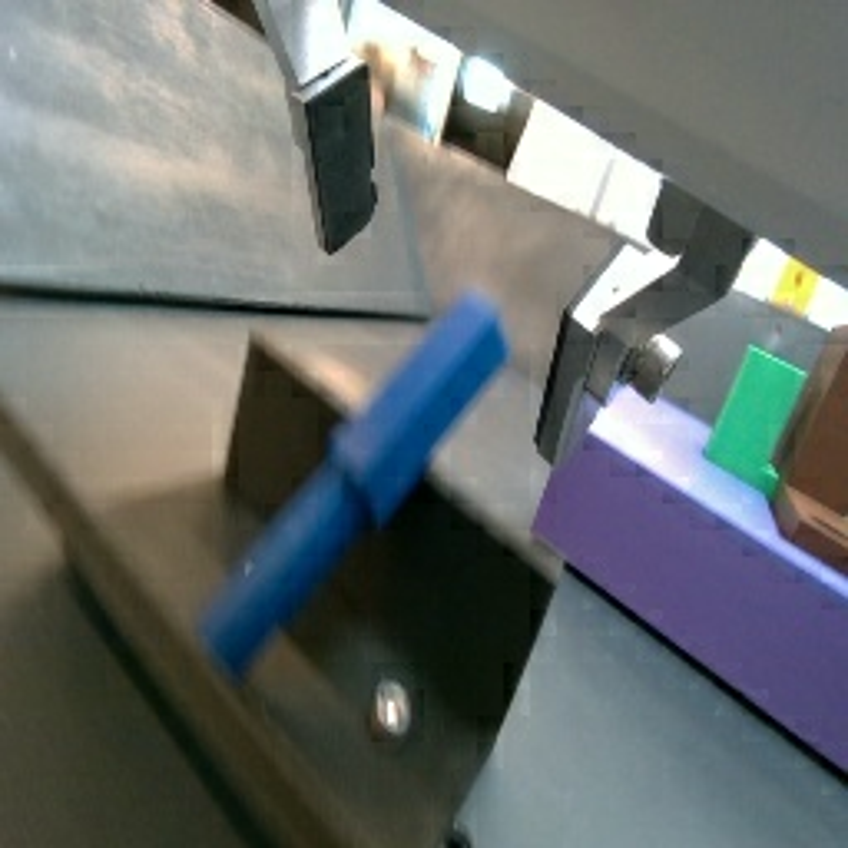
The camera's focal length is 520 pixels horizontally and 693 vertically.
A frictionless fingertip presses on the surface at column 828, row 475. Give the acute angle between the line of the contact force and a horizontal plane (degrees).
2°
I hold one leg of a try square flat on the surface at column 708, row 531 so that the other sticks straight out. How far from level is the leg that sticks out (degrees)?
2°
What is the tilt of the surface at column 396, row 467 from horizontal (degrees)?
72°
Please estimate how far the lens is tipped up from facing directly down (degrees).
73°
